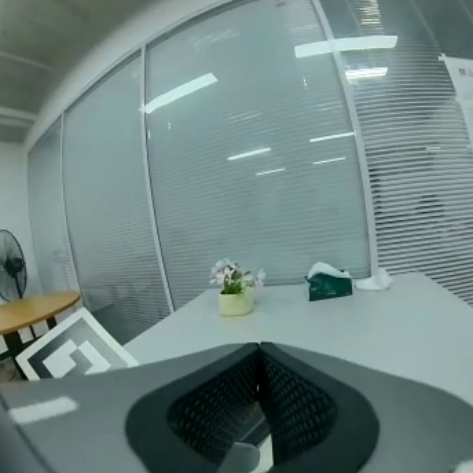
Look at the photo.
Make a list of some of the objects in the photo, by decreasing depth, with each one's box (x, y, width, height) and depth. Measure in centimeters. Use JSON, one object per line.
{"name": "ceiling light", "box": [143, 73, 74, 41], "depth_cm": 91.6}
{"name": "ceiling light", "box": [345, 67, 43, 14], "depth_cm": 72.8}
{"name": "green tissue box", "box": [307, 274, 45, 27], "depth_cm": 69.3}
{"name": "potted flower plant", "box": [210, 258, 55, 58], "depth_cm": 67.2}
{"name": "crumpled white tissue", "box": [353, 268, 40, 24], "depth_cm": 67.0}

